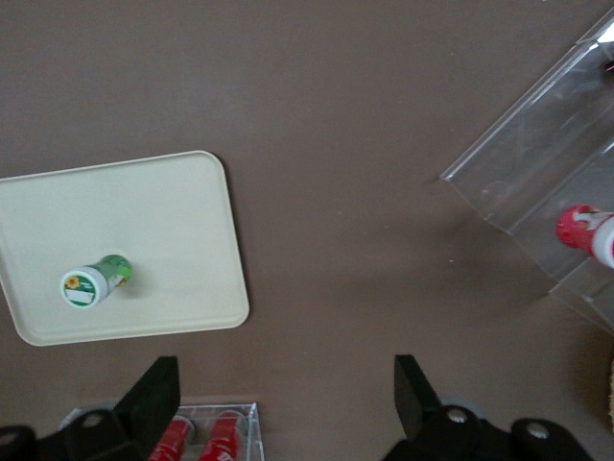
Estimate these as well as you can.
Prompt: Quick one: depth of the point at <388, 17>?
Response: 46.6 cm

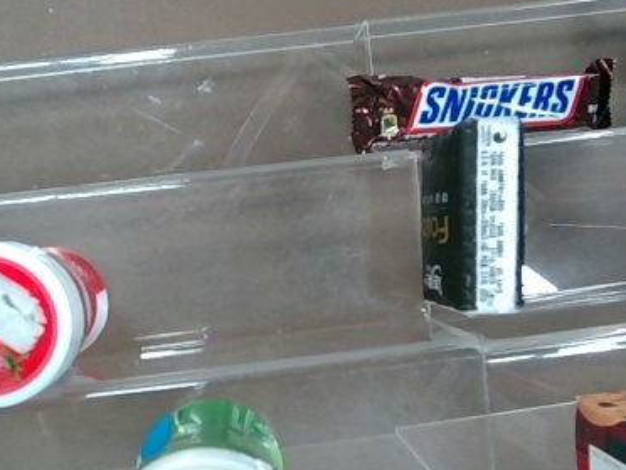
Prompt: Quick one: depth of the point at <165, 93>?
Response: 37.6 cm

